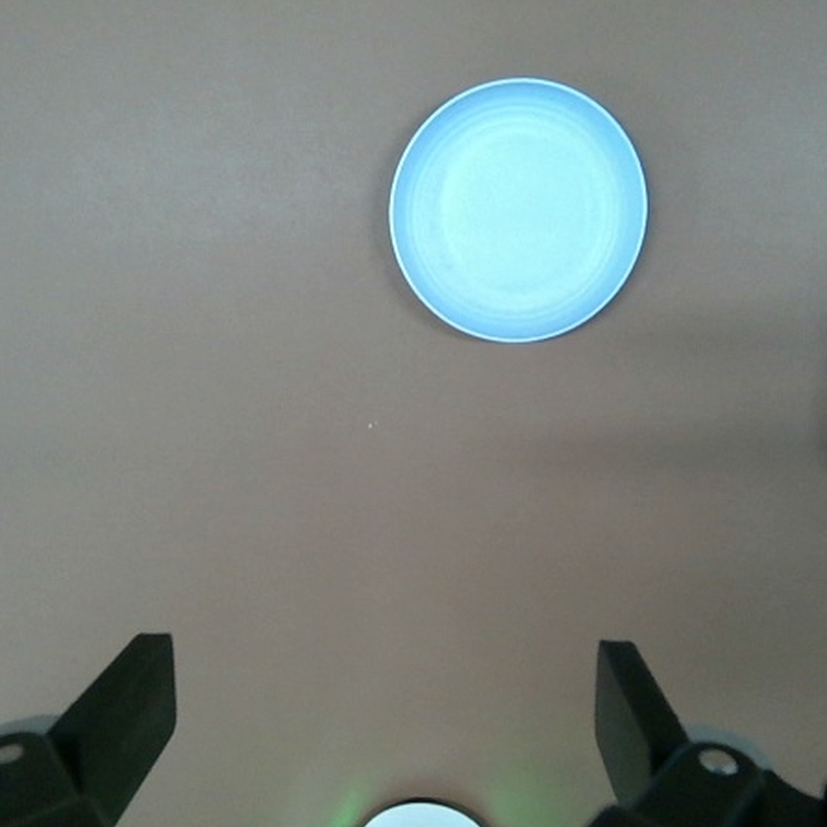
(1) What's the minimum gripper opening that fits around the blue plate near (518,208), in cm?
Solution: Approximately 20.1cm.
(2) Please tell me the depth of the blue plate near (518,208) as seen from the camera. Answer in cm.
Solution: It's 57.2cm away.
